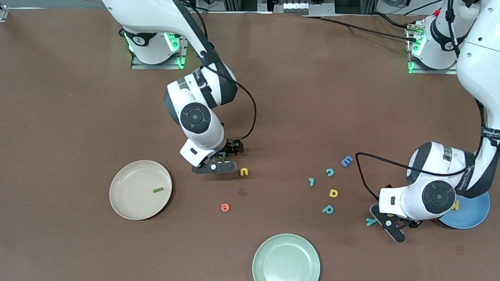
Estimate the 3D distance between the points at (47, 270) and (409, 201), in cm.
105.6
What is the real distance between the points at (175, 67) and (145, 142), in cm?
31.6
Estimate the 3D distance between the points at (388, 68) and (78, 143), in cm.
112.7
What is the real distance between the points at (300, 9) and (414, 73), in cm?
127.2
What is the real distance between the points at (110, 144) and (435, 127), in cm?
111.8
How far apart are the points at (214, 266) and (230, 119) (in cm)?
50.3
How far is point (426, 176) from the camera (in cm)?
73.5
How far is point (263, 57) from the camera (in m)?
1.264
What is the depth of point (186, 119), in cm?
77.3
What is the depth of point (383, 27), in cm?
132.4
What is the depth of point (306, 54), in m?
1.273
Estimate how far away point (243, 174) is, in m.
1.131
